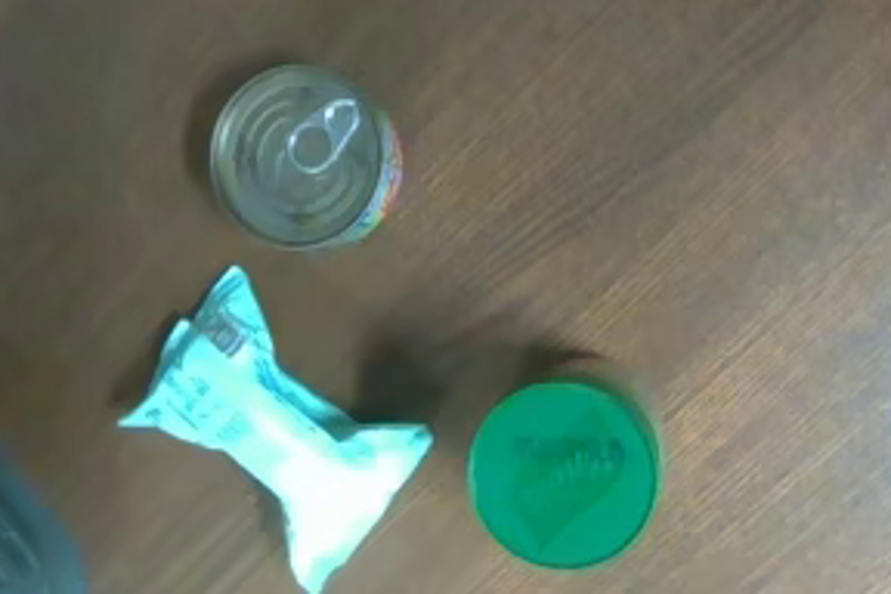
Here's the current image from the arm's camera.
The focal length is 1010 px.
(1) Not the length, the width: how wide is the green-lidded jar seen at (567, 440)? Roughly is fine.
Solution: 6 cm
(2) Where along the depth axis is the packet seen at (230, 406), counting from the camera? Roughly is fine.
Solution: 41 cm
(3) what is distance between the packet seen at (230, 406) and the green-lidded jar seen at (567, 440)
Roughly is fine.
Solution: 15 cm
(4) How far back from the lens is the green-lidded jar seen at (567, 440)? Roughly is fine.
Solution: 35 cm
